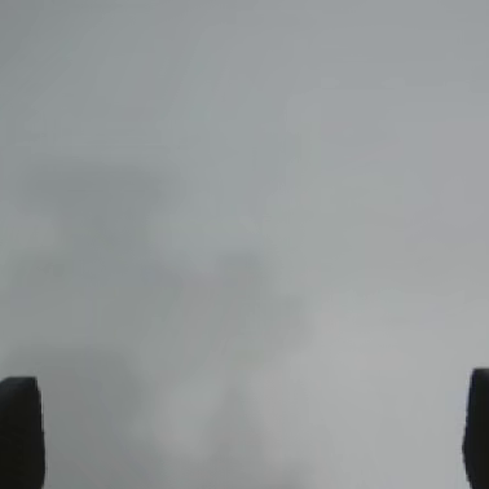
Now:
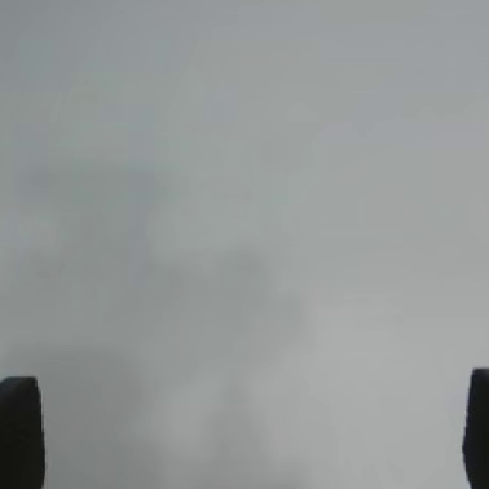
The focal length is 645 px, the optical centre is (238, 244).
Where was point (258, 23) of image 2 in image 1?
[258, 24]
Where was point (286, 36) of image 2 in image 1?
[286, 37]
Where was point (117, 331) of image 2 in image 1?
[116, 332]
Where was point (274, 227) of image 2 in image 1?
[274, 227]
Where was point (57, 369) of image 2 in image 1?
[57, 370]
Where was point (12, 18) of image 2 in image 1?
[12, 19]
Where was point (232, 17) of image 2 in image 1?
[232, 17]
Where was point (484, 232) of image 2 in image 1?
[484, 233]
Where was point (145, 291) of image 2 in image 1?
[145, 292]
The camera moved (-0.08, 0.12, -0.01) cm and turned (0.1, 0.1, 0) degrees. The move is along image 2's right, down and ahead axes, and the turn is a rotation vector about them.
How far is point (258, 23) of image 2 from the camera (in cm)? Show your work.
Same point in image 1: (258, 24)
Lens distortion: small
With the camera's turn undone = (258, 24) rotated by (-0.1, -0.1, 0) degrees = (257, 25)
Shift in y = 25 - 23 = 2 px, too small to triangulate
Estimated depth ~ 48.7 cm
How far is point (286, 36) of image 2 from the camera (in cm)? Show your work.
Same point in image 1: (286, 37)
Lens distortion: small
With the camera's turn undone = (286, 37) rotated by (-0.1, -0.1, 0) degrees = (285, 38)
Shift in y = 38 - 36 = 2 px, too small to triangulate
Estimated depth ~ 47.9 cm
